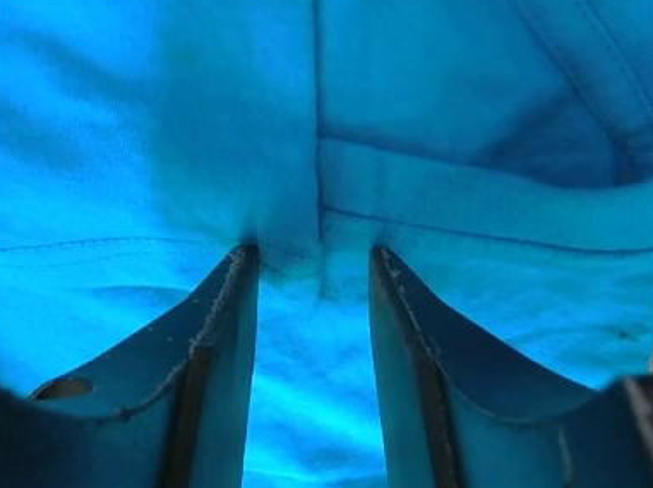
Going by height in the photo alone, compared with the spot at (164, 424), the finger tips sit higher.
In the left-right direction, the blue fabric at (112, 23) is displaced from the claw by 38 mm left.
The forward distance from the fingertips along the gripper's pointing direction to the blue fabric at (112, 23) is 26 mm.
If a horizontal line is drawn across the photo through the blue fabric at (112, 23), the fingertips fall below it.
